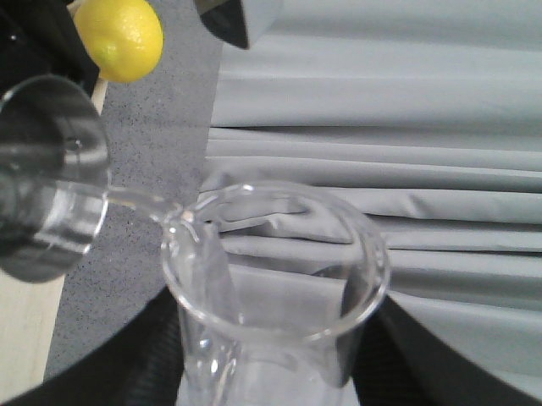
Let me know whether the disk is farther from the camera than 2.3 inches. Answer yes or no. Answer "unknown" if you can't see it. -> unknown
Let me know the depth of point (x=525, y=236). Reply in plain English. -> Point (x=525, y=236) lies at roughly 23.9 inches from the camera.
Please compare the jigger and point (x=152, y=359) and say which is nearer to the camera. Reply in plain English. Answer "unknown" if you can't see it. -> In the comparison between the jigger and point (x=152, y=359), the closer to the camera is point (x=152, y=359).
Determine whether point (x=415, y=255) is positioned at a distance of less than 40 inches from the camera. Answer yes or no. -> yes
